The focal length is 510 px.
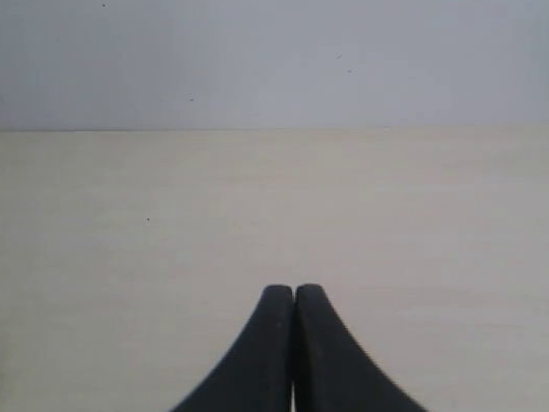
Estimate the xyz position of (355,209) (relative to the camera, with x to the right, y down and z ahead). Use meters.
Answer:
(0.082, 0.004, 0.513)

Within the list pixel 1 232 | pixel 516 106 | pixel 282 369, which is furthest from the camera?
pixel 516 106

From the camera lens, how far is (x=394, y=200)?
526mm

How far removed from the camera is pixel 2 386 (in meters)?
0.347

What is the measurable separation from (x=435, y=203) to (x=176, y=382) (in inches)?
12.26

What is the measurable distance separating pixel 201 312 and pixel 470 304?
0.679ft

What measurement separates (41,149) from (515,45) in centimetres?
59.9

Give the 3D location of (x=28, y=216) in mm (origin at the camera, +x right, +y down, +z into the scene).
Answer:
(-242, 10, 516)

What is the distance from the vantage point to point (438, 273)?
42.6cm

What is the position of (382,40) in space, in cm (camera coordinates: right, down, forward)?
(13.2, -20.2, 61.4)

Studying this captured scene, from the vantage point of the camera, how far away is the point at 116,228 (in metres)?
0.496

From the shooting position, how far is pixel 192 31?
614 mm

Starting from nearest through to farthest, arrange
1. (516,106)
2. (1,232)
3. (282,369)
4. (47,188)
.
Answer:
(282,369)
(1,232)
(47,188)
(516,106)

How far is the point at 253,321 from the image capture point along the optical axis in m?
0.098

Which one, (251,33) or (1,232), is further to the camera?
(251,33)

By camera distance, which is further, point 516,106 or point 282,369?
point 516,106

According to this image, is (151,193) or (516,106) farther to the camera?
(516,106)

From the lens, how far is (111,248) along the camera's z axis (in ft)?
1.539

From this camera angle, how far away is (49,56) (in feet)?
2.089

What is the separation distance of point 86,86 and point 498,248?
0.522 m

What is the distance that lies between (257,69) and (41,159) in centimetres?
28.2

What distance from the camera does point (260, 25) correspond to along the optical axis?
0.607 meters

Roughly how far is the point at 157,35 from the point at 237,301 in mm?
370
